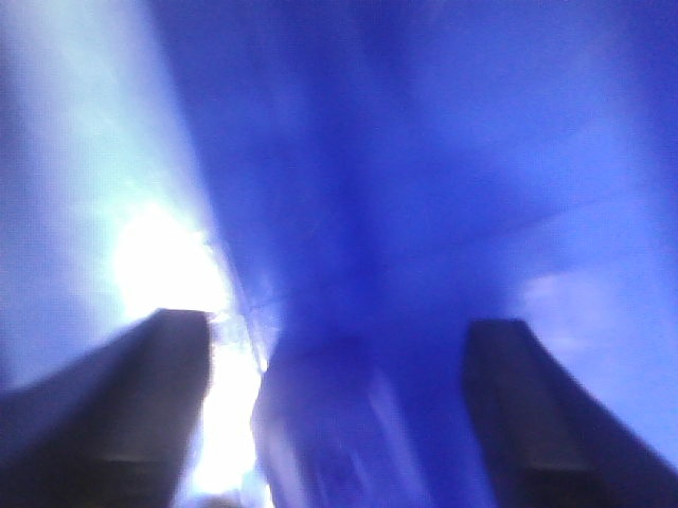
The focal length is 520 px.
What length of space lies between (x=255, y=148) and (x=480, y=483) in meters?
0.16

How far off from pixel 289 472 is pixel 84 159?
0.16m

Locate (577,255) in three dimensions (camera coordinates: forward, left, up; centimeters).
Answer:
(23.3, -11.1, -1.1)

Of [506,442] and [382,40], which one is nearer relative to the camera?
[506,442]

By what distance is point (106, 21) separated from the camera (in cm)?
22.9

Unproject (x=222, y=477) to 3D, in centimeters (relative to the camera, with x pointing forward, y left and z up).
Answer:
(18.9, 3.7, -8.9)

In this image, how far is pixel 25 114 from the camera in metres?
0.24

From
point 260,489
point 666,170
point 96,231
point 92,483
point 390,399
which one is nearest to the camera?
point 92,483

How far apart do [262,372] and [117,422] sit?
128 mm

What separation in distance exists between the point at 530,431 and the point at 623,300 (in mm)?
189

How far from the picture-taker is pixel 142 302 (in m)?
0.23

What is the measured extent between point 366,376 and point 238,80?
0.422 feet

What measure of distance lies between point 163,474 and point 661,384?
0.24 metres

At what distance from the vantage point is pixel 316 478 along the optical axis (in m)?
0.15

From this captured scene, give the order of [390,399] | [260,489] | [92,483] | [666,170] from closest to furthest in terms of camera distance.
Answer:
[92,483] < [260,489] < [390,399] < [666,170]

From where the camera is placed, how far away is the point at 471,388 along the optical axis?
0.10 meters

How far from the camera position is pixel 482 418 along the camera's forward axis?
9.2 centimetres

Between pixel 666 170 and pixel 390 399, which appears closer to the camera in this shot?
pixel 390 399

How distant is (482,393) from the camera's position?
9.0cm

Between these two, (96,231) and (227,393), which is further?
(96,231)

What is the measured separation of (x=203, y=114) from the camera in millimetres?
213

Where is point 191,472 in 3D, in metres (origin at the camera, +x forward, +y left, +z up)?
(0.187, 0.048, -0.086)

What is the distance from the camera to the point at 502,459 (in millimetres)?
80
